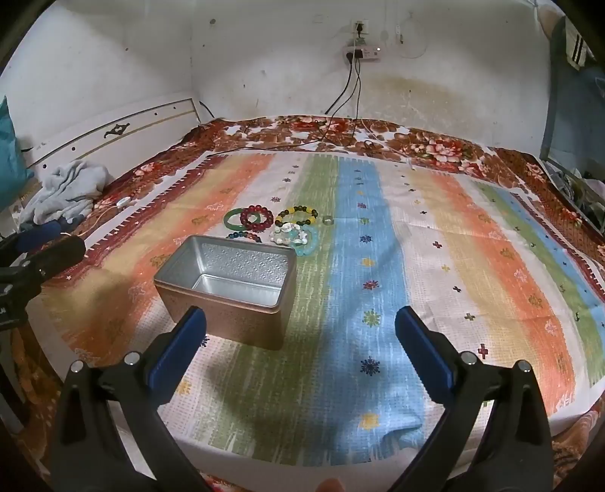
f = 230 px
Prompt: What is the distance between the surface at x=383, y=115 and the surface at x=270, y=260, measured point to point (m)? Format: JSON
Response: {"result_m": 1.08}

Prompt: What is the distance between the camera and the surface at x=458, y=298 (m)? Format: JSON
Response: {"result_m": 0.27}

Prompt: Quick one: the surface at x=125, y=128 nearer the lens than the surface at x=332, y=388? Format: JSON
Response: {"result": false}

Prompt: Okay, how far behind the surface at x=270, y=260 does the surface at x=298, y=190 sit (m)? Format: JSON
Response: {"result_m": 0.27}

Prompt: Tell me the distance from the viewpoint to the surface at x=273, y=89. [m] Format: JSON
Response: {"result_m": 1.04}

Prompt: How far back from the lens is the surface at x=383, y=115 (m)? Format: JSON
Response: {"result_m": 1.00}

